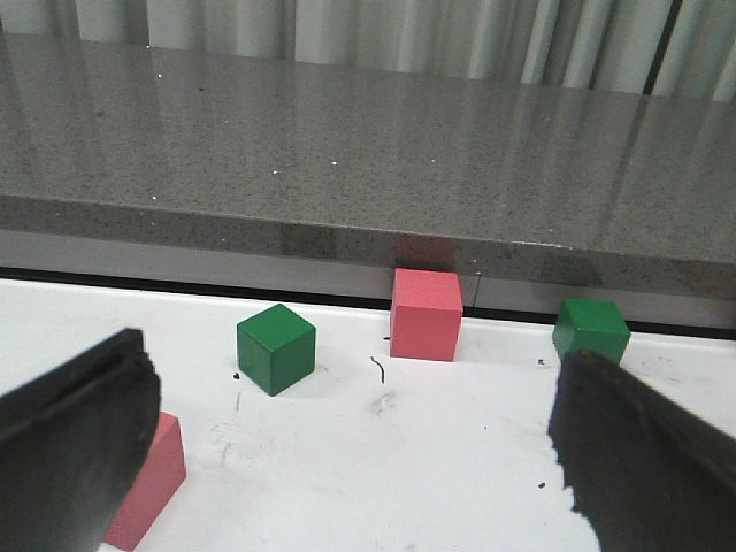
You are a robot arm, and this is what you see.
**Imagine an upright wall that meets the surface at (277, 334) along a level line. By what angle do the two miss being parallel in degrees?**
89 degrees.

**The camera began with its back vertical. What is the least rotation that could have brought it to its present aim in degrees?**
34 degrees.

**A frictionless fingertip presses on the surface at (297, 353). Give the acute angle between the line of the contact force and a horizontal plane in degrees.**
3 degrees.

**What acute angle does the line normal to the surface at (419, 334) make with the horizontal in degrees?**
0 degrees.

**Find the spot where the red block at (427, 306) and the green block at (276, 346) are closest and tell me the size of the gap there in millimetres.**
70mm.

